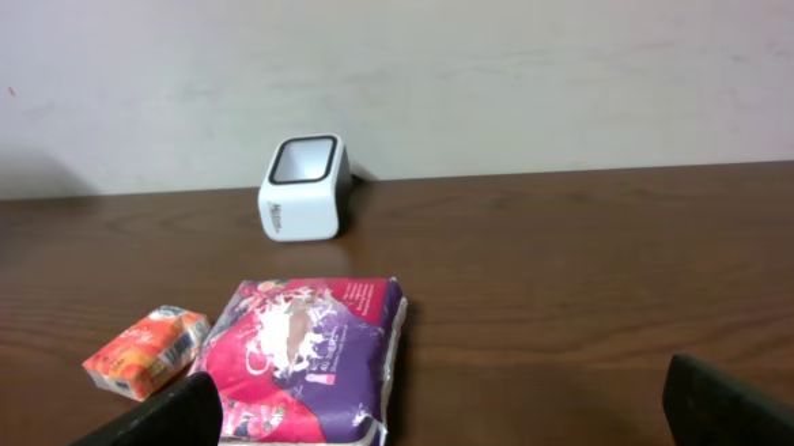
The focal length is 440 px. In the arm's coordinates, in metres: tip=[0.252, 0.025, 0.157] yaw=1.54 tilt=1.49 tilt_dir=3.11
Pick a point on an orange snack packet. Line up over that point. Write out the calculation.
Orange snack packet: pixel (146, 355)
Where the gripper would land: below the image
Gap right in the image ≈ -0.225 m
Gap up in the image ≈ 0.175 m
Image right, in the arm's axes = (cos(yaw), sin(yaw)) = (cos(1.54), sin(1.54)) = (0.031, 1.000)
Image up, in the arm's axes = (-sin(yaw), cos(yaw)) = (-1.000, 0.031)
Move = gap right * image right + gap up * image up = -0.225 * (0.031, 1.000) + 0.175 * (-1.000, 0.031) = (-0.182, -0.220) m
Target = tip + move = (0.252, 0.025) + (-0.182, -0.220) = (0.070, -0.195) m
Length of the move = sqrt((-0.182)^2 + (-0.220)^2) = 0.286 m
Lined up before moving (within 0.02 m)? 0.286 >= 0.02, so no
